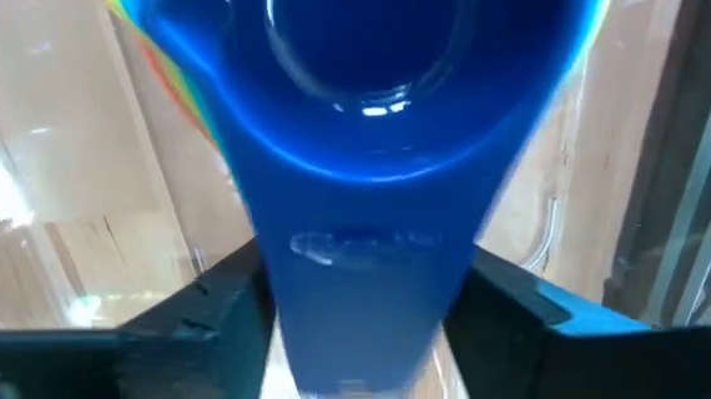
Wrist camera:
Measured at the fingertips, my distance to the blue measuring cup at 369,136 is 4.6 cm.
